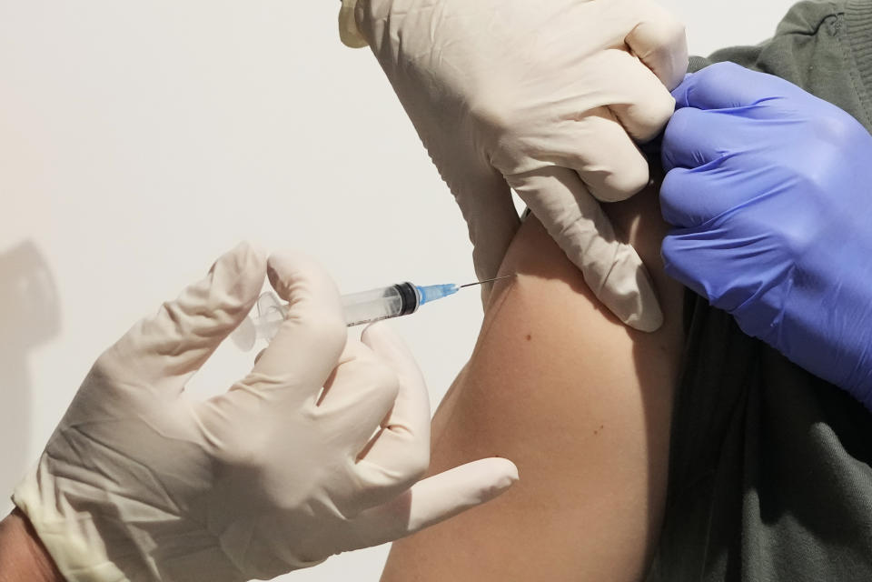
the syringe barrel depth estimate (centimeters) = 36
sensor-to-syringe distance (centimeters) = 35
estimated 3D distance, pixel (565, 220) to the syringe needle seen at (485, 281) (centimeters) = 5
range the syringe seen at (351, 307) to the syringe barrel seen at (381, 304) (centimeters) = 1
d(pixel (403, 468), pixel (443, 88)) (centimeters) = 13
